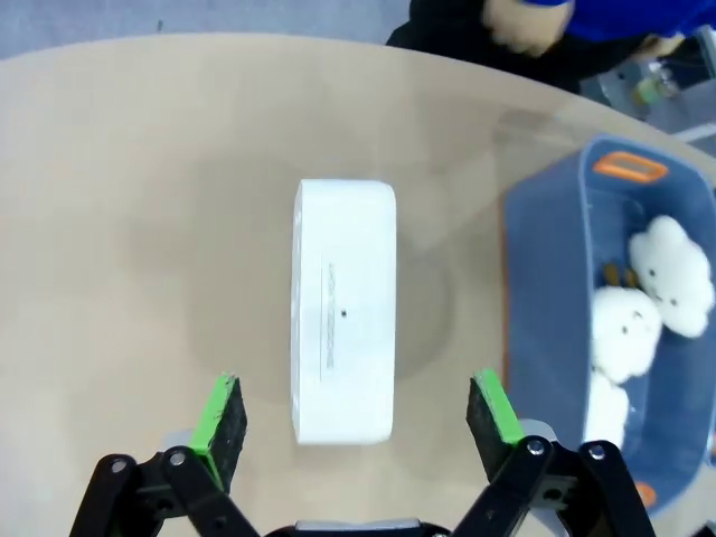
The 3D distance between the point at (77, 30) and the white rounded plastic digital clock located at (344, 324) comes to 134 centimetres.
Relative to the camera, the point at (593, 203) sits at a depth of 31 centimetres.
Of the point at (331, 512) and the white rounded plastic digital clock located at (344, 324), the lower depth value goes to the white rounded plastic digital clock located at (344, 324).
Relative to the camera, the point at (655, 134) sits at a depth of 36 centimetres.
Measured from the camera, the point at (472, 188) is 29 centimetres away.
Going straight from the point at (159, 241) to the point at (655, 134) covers 50 centimetres.
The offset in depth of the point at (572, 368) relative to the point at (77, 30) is -66 centimetres.
